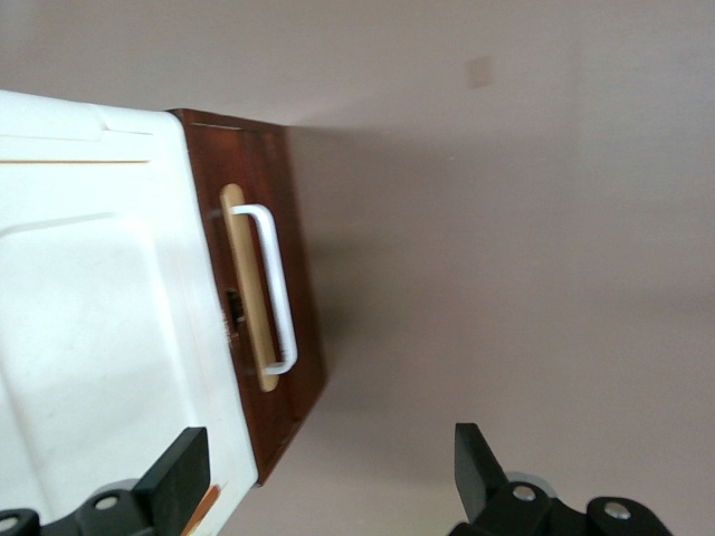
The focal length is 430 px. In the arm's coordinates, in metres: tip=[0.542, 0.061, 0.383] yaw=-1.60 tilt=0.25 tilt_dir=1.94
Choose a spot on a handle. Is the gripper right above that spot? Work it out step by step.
Handle: pixel (264, 220)
Going straight down, the gripper lands at: (420, 238)
Gap right in the picture ≈ -0.140 m
Gap up in the picture ≈ 0.035 m
Picture right, in the arm's axes = (cos(yaw), sin(yaw)) = (cos(-1.60), sin(-1.60)) = (-0.029, -1.000)
Picture up, in the arm's axes = (-sin(yaw), cos(yaw)) = (1.000, -0.029)
Move = gap right * picture right + gap up * picture up = -0.140 * (-0.029, -1.000) + 0.035 * (1.000, -0.029) = (0.039, 0.139) m
Target = tip + move = (0.542, 0.061) + (0.039, 0.139) = (0.581, 0.200) m
Length of the move = sqrt(0.039^2 + 0.139^2) = 0.144 m
Lined up (within 0.02 m)? 0.144 >= 0.02, so no
